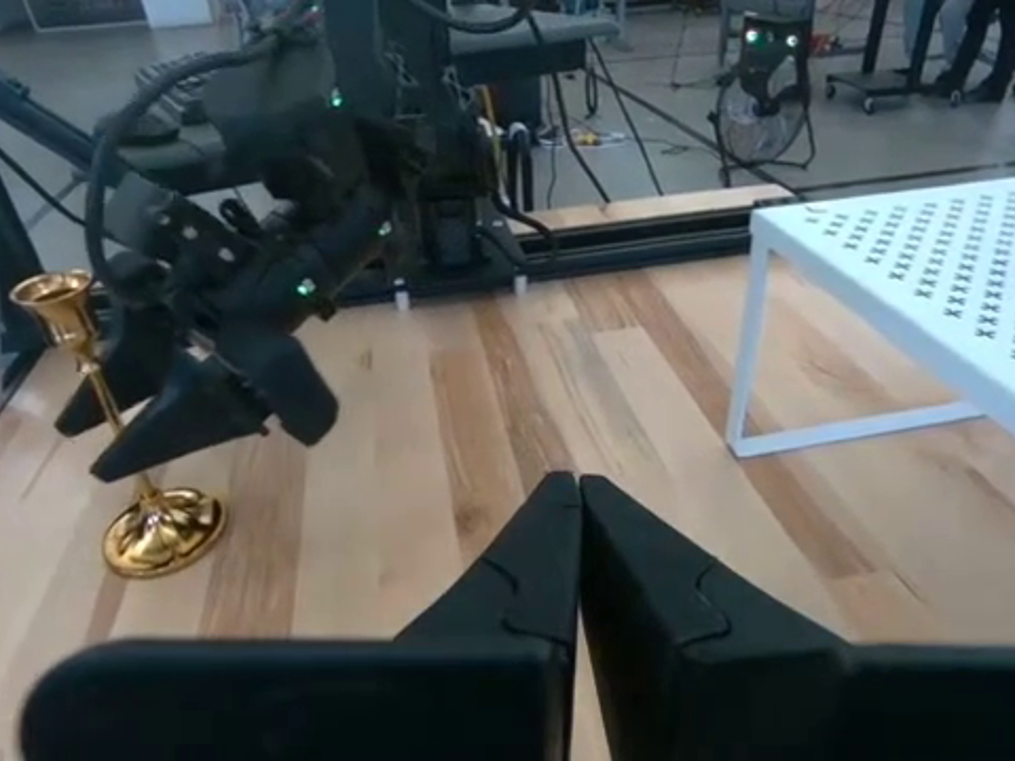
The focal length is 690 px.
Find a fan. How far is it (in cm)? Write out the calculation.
Location: (758, 117)
Opposite edges: (718, 98), (809, 100)
Size in pixels = √((809 - 718)² + (100 - 98)²) = 91 px
Real size ≈ 47.3 cm
Distance from the camera = focal length × real size / size in pixels = 690 × 47.3 / 91 = 358.6 cm
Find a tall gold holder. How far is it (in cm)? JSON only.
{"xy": [165, 529], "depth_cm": 37.6}
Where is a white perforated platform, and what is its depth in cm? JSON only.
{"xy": [992, 271], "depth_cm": 27.5}
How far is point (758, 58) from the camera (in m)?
3.445
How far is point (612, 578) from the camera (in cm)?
7.6
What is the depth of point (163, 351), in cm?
32.4
